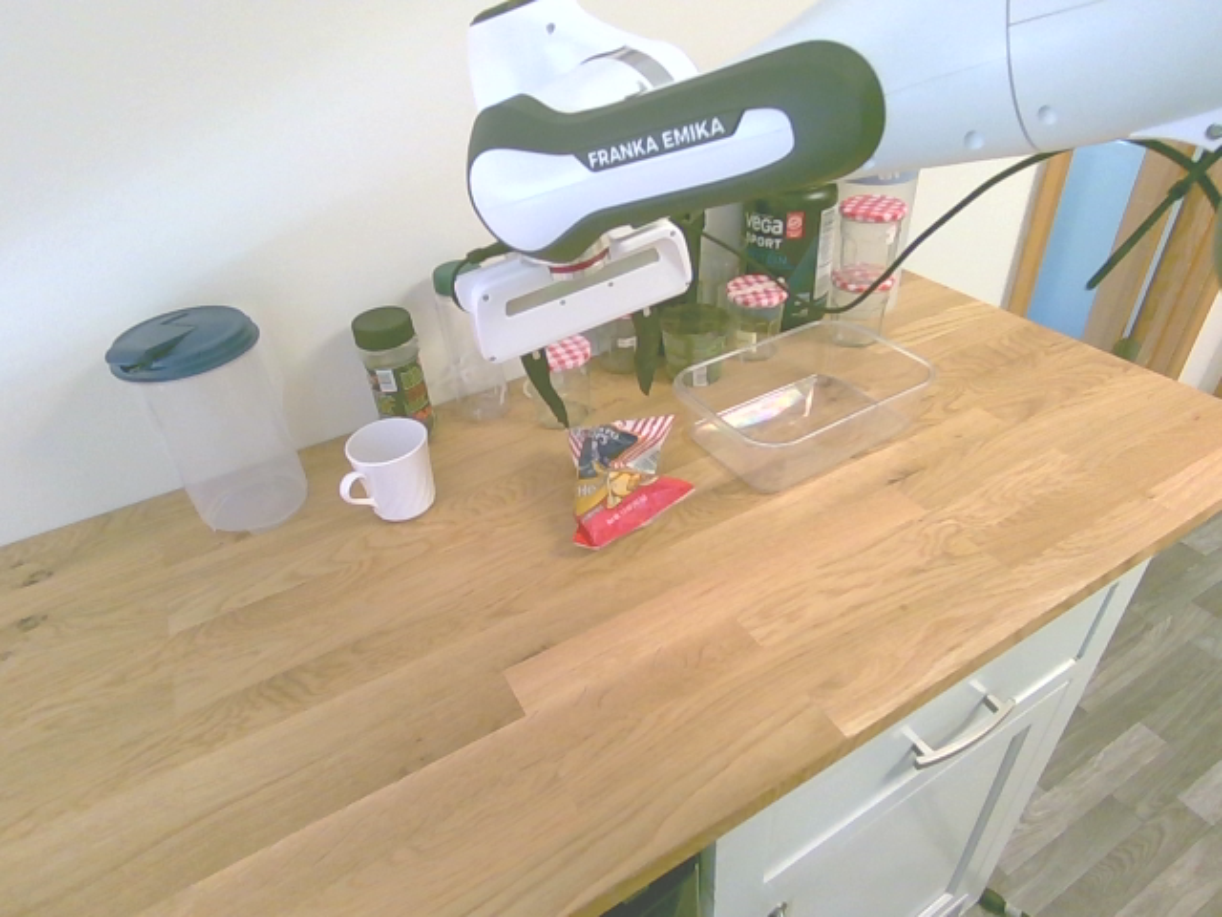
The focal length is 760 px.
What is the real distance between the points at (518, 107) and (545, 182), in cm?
4.5
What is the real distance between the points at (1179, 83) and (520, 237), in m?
0.318
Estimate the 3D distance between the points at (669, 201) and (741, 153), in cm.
4.8
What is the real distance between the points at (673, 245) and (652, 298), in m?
0.051
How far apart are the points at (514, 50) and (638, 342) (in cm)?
27.5
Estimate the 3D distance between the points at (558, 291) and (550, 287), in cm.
0.8
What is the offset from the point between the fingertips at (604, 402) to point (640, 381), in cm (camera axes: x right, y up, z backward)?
3.6, 2.1, -0.3
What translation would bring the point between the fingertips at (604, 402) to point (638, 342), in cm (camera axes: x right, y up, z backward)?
3.2, 5.2, 3.9
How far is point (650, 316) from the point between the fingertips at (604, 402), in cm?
10.0
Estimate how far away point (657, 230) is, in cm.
62.2
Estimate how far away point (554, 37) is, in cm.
48.8
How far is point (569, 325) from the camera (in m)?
0.652
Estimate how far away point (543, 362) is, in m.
0.671
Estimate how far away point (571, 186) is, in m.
0.416
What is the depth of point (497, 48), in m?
0.497
